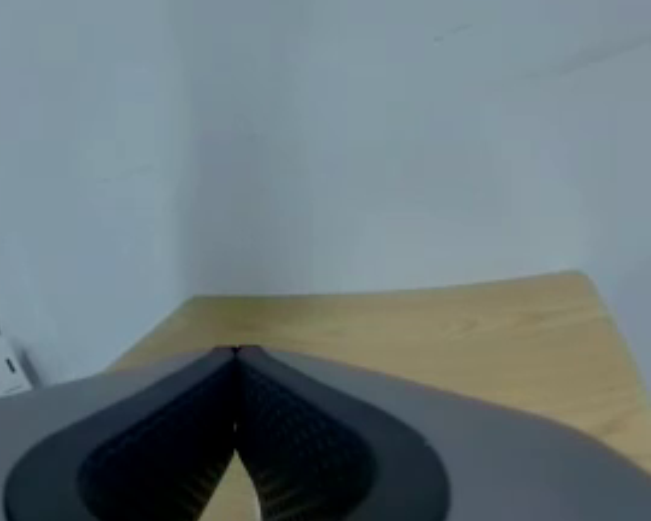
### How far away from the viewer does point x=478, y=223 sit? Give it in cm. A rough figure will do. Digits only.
43

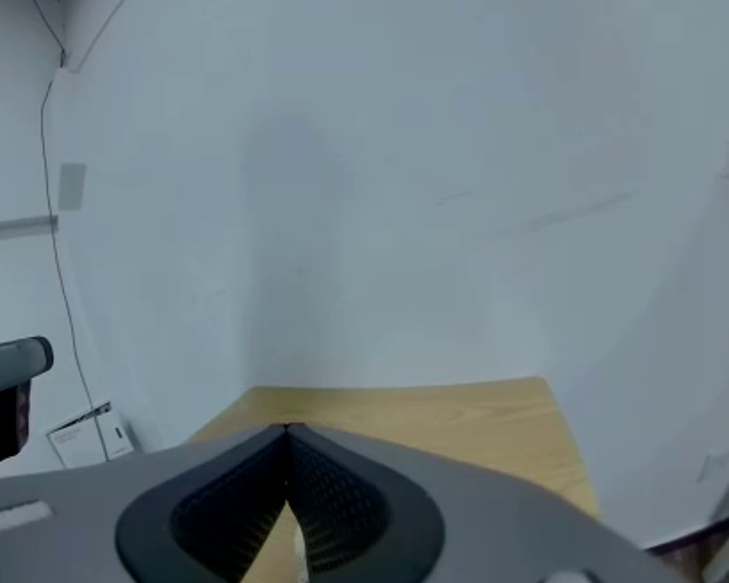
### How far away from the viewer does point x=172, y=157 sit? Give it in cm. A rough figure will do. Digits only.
50

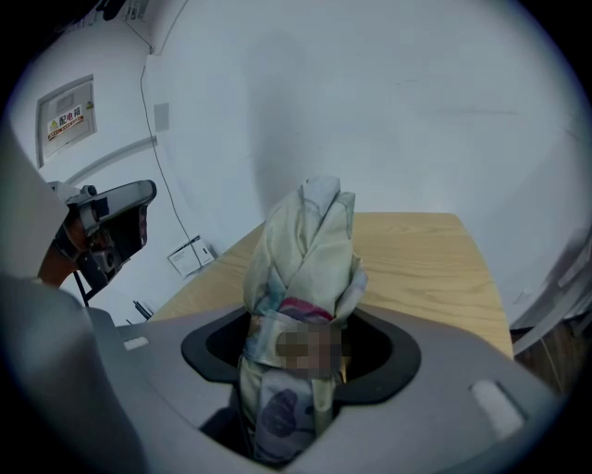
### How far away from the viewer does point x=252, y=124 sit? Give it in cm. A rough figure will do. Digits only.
37

